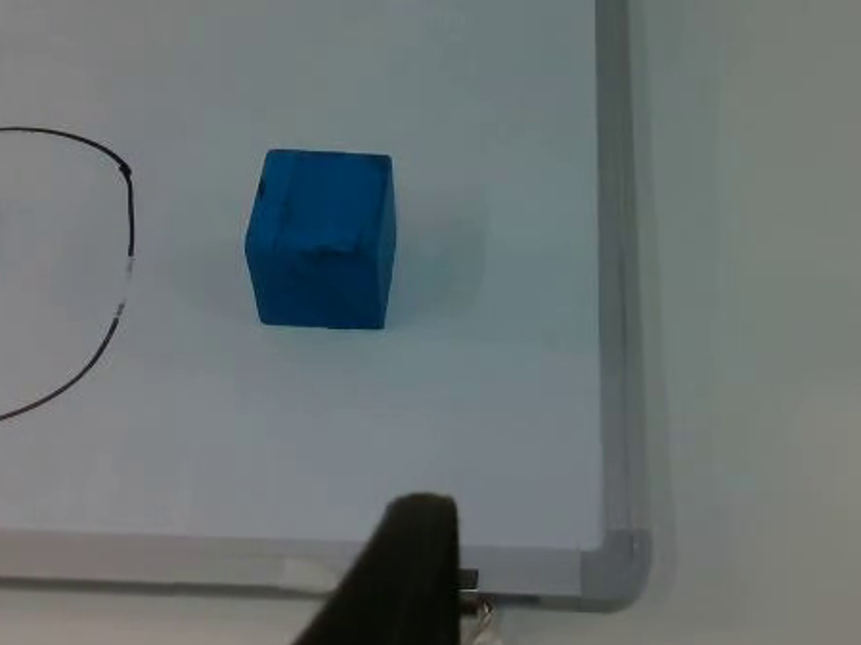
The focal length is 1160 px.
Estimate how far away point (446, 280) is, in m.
0.480
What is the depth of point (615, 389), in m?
0.448
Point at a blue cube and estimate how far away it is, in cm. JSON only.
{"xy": [322, 236], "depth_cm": 42.7}
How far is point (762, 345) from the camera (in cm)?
46.5
